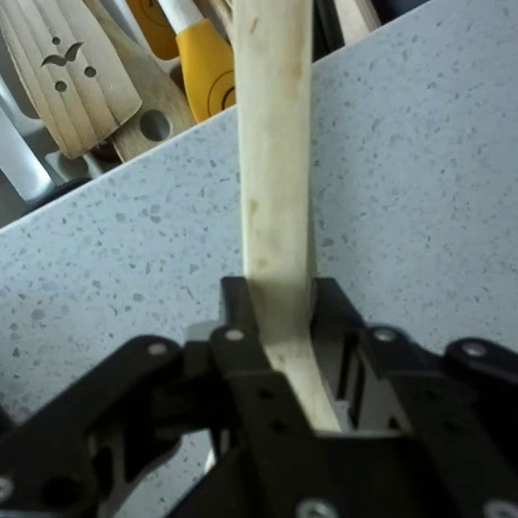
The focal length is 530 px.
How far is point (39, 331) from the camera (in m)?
0.20
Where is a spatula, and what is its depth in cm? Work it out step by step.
Position in the image: (70, 69)
Opposite edges: (23, 85), (108, 39)
Size in pixels = sqrt((108 - 23)**2 + (85 - 39)**2) = 97 px
True size ~ 5.6 cm
Distance from the camera = focal length * true size / size in pixels = 530 * 5.6 / 97 = 30.6 cm
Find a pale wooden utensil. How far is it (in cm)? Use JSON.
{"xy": [272, 22], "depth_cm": 14.4}
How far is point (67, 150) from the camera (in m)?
0.31
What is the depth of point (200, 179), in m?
0.22
